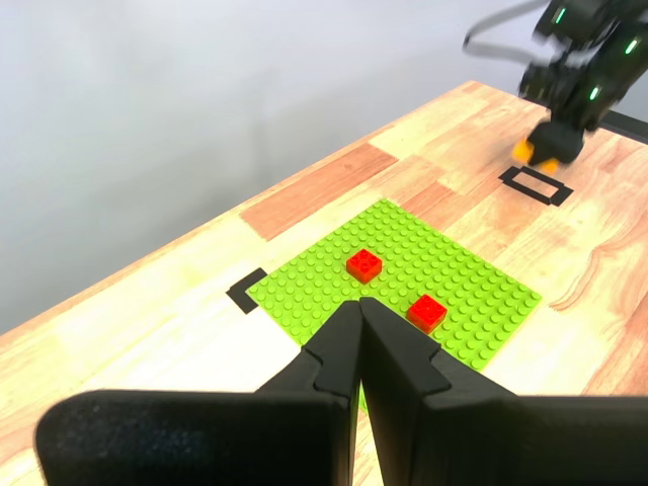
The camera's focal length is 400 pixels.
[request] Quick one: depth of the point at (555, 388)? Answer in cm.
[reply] 39.9 cm.
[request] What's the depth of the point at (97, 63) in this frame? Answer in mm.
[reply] 834 mm.
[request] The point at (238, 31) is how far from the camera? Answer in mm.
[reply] The point at (238, 31) sits about 1007 mm away.
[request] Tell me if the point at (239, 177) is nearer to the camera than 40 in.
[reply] no
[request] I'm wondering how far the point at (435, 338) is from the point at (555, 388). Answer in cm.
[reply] About 12.4 cm apart.
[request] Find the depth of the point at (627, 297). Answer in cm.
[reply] That's 47.4 cm.
